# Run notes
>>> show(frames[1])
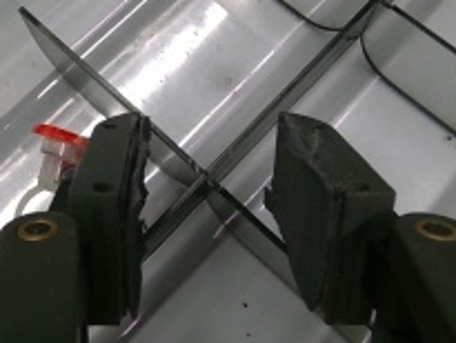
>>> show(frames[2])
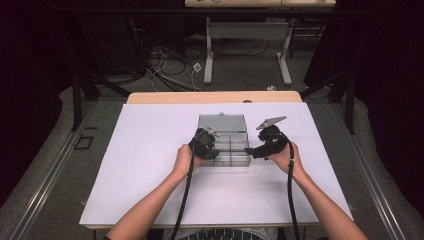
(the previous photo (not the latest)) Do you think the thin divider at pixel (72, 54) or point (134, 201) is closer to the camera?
point (134, 201)

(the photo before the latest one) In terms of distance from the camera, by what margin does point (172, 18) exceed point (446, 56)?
By about 2.1 centimeters.

